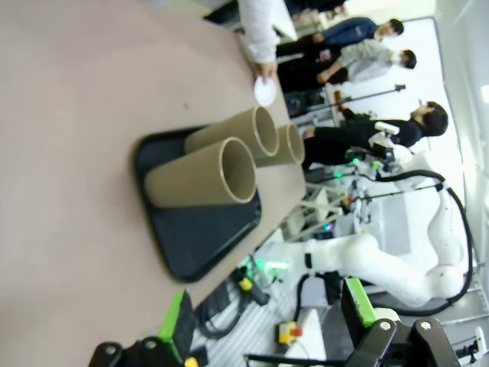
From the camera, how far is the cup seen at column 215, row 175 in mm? It's 331 millimetres away.
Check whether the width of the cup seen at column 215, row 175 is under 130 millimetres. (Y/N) Y
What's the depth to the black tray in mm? 496 millimetres.
